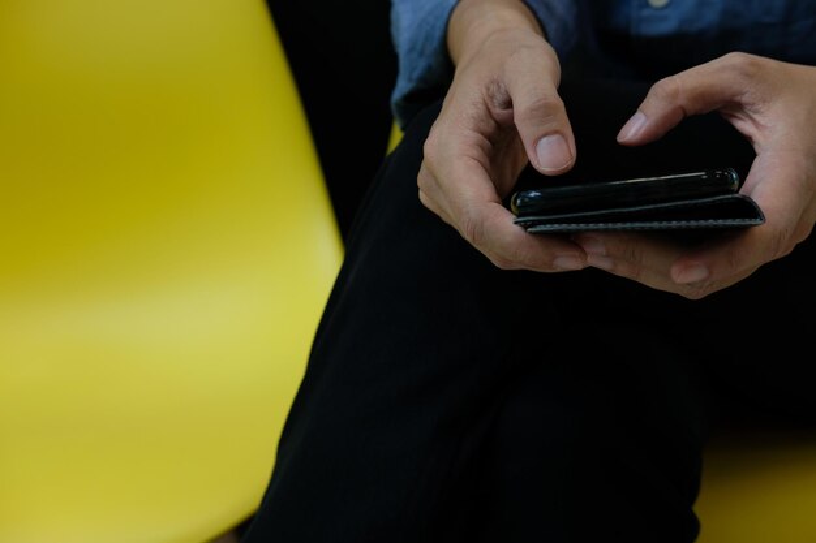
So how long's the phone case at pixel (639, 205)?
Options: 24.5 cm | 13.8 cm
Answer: 13.8 cm
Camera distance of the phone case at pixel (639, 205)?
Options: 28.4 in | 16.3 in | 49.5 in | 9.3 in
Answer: 28.4 in
